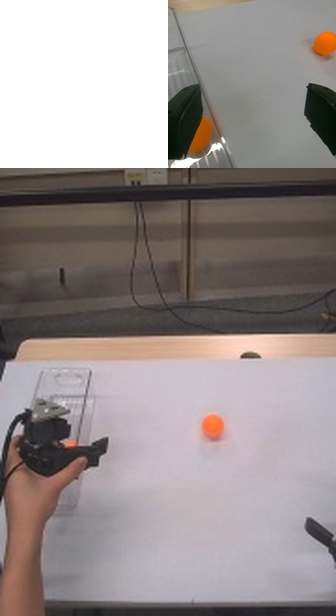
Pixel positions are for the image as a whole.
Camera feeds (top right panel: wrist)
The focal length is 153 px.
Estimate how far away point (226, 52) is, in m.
0.265
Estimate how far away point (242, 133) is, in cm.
19.0
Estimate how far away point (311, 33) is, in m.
0.316
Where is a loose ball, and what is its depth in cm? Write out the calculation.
Position in the image: (326, 43)
Edge pixels: (326, 31), (326, 54)
Apparent span = 54 - 31 = 23 px
Physical span ≈ 3.8 cm
Depth = focal length · physical span / apparent span = 153 · 3.8 / 23 = 25.3 cm
